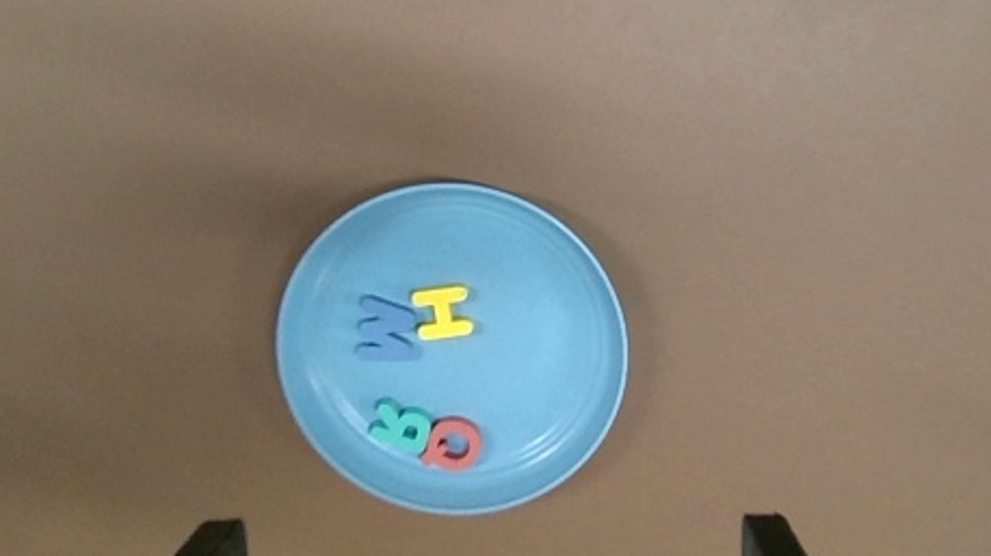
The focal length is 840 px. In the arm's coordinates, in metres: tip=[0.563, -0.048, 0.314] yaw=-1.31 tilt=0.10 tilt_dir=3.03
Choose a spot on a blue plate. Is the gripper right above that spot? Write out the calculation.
Blue plate: at (453, 342)
Spot straight below the gripper: (547, 217)
Error right in the picture ~ -0.056 m
Error up in the picture ~ -0.079 m
Picture right, in the arm's axes = (cos(yaw), sin(yaw)) = (cos(-1.31), sin(-1.31)) = (0.258, -0.966)
Picture up, in the arm's axes = (-sin(yaw), cos(yaw)) = (0.966, 0.258)
Move = error right * picture right + error up * picture up = -0.056 * (0.258, -0.966) + (-0.079) * (0.966, 0.258) = (-0.091, 0.034) m
Goal = tip + move = (0.563, -0.048) + (-0.091, 0.034) = (0.472, -0.014) m
Length of the move = sqrt((-0.091)**2 + 0.034**2) = 0.097 m
Lined up (within 0.02 m)? 0.097 >= 0.02, so no
